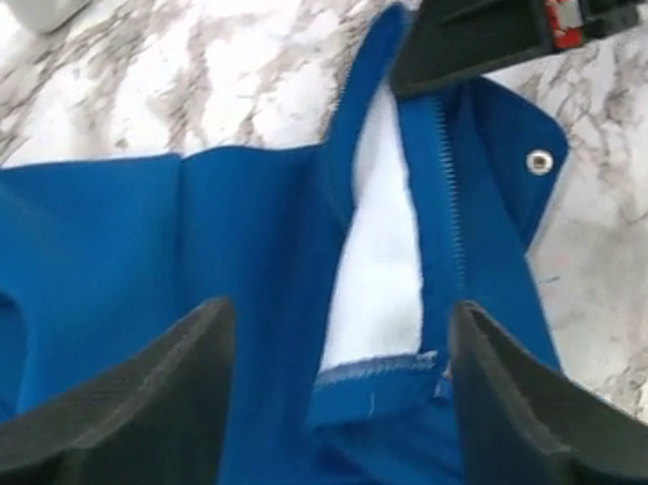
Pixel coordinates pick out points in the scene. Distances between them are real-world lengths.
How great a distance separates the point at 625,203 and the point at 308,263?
189 millimetres

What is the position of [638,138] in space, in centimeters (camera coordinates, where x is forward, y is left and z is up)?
(40.8, -18.9, 6.2)

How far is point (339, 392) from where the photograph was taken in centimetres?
28.4

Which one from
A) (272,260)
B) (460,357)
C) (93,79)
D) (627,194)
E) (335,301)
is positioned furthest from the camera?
(93,79)

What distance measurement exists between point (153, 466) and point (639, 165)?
0.379m

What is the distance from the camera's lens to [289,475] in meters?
0.326

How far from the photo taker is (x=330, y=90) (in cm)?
44.3

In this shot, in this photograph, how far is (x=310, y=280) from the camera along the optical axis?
1.160ft

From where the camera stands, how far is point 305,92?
1.459 feet

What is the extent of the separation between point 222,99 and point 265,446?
0.742 ft

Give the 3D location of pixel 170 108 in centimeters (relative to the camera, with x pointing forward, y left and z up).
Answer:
(45.1, 9.6, 8.5)

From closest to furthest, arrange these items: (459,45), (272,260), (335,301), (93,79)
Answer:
1. (459,45)
2. (335,301)
3. (272,260)
4. (93,79)

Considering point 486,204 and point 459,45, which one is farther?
point 486,204

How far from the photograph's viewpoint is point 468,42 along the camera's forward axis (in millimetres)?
266

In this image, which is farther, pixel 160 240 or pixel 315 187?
pixel 315 187

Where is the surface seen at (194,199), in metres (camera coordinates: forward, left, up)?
(0.354, 0.064, 0.021)

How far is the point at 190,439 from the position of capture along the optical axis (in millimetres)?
113

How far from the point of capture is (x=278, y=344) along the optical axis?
33.8cm

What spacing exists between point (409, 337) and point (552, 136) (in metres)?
0.139

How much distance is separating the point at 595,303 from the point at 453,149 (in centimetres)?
13.1

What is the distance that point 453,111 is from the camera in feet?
1.037

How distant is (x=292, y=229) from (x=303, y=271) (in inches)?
0.90

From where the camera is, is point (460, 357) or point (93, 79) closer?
point (460, 357)
